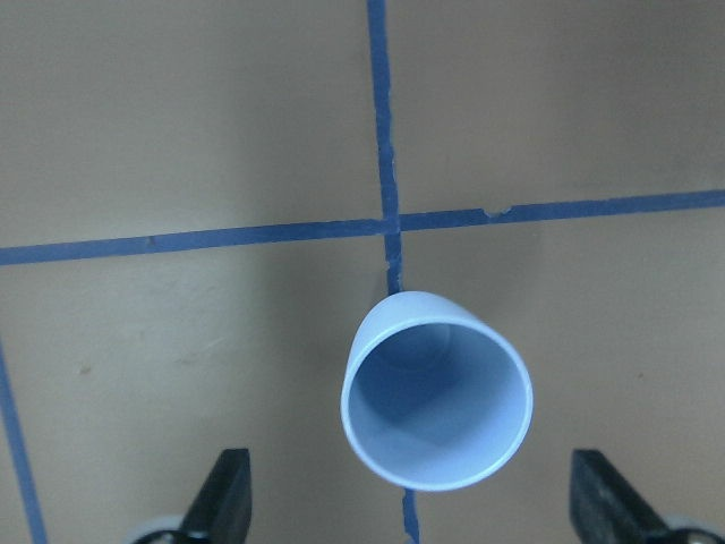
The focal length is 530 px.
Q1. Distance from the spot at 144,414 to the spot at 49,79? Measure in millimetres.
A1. roughly 211 millimetres

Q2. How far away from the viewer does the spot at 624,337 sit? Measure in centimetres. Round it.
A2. roughly 35 centimetres

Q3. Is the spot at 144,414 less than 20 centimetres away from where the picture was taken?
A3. no

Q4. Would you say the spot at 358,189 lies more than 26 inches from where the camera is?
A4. no

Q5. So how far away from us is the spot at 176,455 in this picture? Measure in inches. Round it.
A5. roughly 14 inches

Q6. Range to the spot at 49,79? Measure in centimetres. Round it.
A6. roughly 30 centimetres

